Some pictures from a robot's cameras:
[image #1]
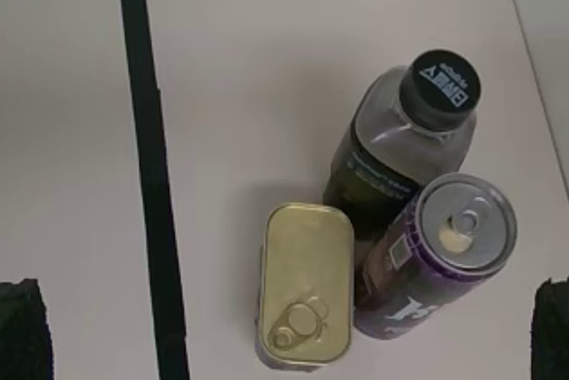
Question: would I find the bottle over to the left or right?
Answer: Right.

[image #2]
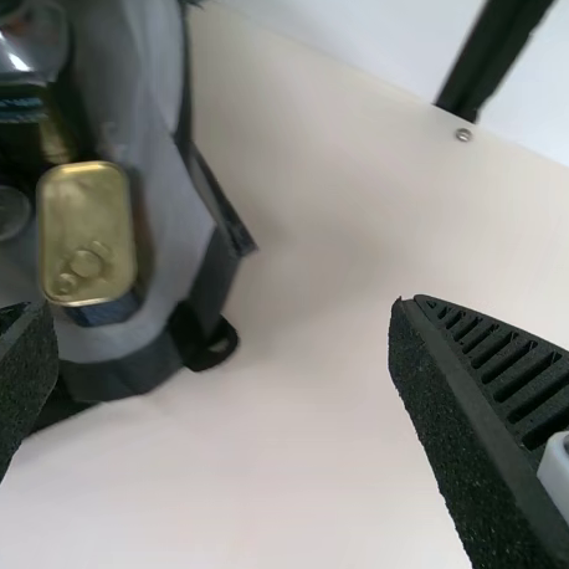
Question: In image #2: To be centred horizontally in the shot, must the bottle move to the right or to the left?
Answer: Right.

